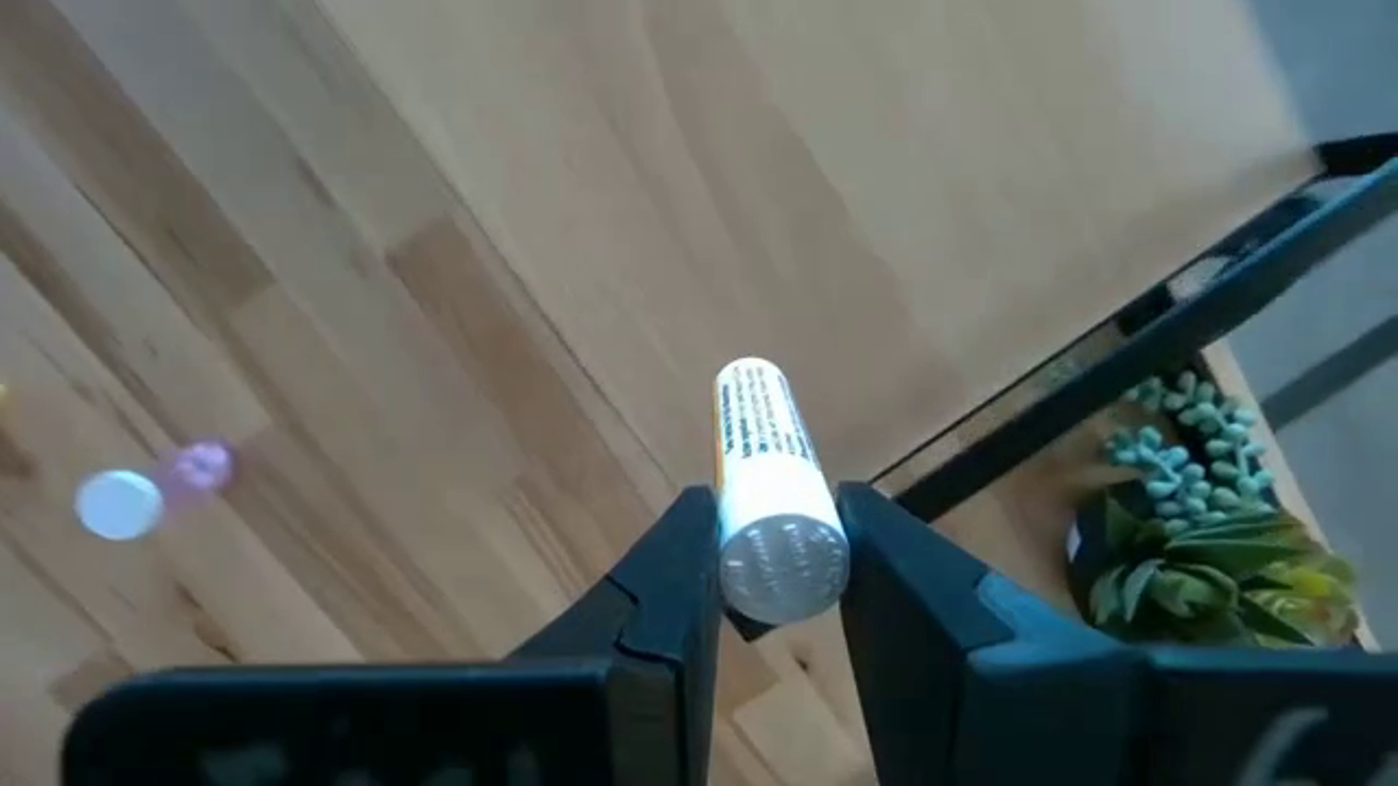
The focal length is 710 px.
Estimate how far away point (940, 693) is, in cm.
6.5
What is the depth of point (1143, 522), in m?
0.300
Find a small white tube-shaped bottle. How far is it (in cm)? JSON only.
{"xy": [783, 546], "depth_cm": 8.9}
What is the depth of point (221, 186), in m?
0.308
